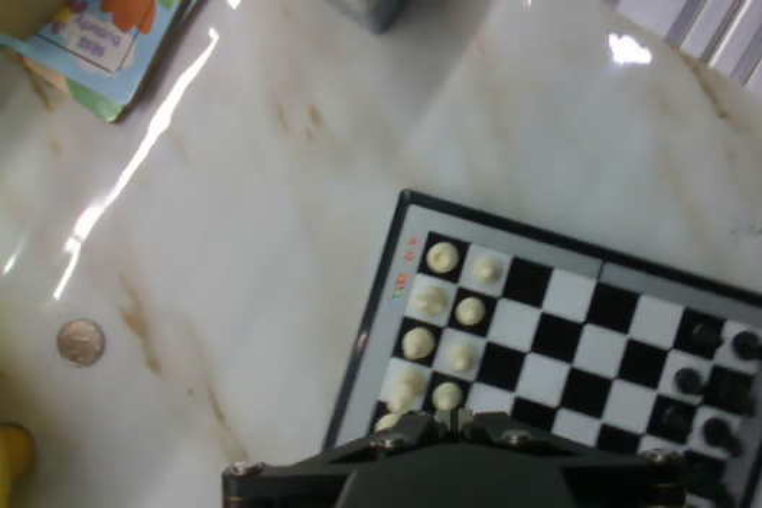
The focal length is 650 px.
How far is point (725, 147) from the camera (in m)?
0.346
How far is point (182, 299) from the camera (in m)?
0.349
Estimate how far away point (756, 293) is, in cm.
33.4
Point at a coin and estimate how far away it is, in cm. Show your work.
Pixel: (81, 341)
Edges: (58, 342), (104, 342)
Apparent size = 104 - 58 = 46 px
Actual size ≈ 2.5 cm
Distance from the camera = focal length * actual size / apparent size = 650 * 2.5 / 46 = 35.3 cm
